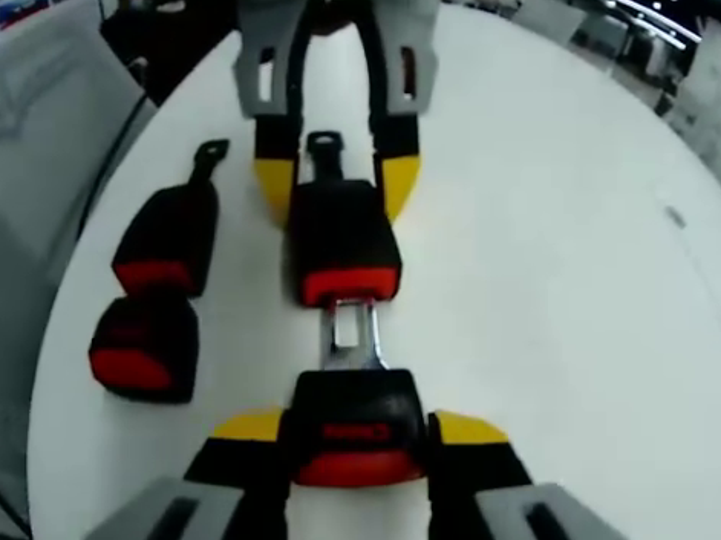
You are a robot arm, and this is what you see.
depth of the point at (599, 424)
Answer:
Approx. 5.0 inches.
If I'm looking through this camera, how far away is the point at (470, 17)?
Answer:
Approx. 35.0 inches.
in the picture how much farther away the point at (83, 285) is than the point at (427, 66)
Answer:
Approx. 0.9 inches.
